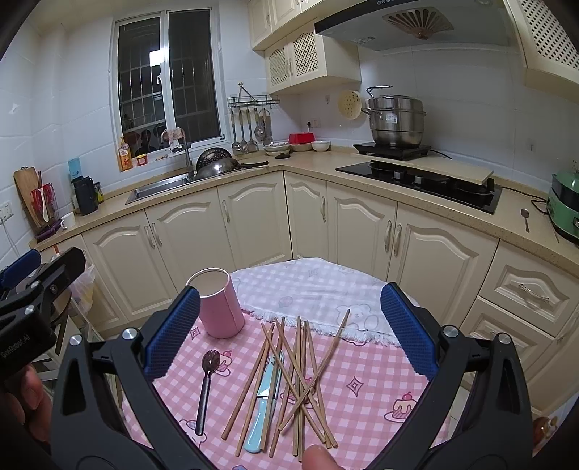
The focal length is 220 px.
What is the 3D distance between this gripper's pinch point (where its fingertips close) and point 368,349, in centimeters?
27.9

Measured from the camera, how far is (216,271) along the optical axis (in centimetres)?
38.2

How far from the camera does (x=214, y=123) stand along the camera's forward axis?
165.5 cm

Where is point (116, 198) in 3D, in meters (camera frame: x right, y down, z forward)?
(-1.194, -0.164, 1.176)

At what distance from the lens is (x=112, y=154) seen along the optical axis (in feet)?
3.909

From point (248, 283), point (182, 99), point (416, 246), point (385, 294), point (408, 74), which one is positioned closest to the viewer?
point (385, 294)

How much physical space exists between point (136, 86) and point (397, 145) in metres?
1.857

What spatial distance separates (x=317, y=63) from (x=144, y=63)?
1348 mm

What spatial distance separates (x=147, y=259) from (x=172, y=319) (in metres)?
1.268

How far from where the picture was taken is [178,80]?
1.346 m

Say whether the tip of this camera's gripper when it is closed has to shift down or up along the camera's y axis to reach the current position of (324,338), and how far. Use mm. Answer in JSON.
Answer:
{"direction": "down", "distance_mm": 164}

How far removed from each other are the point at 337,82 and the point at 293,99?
617 millimetres

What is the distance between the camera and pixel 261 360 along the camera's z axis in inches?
12.32

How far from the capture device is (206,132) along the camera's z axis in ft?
5.418

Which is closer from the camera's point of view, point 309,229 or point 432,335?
point 432,335

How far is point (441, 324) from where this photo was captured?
2.231ft

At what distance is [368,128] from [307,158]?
0.479 meters

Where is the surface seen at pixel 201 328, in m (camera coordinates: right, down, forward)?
(-0.177, 0.208, 0.379)

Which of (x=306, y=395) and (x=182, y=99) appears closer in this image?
(x=306, y=395)

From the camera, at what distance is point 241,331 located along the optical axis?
1.227 feet

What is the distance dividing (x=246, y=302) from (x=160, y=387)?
0.255 meters

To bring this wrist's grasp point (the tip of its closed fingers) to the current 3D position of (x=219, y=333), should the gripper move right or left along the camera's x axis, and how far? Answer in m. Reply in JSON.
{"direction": "left", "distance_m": 0.131}

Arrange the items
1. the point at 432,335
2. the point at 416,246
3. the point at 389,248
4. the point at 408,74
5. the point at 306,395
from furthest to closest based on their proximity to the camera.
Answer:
the point at 408,74, the point at 389,248, the point at 416,246, the point at 306,395, the point at 432,335

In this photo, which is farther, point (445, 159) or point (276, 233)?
point (276, 233)

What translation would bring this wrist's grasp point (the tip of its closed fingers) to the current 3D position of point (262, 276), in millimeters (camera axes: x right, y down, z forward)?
(-71, 92, 392)

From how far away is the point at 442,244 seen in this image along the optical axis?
631mm

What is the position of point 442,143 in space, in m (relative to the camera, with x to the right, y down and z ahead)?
(0.840, -0.439, 0.978)
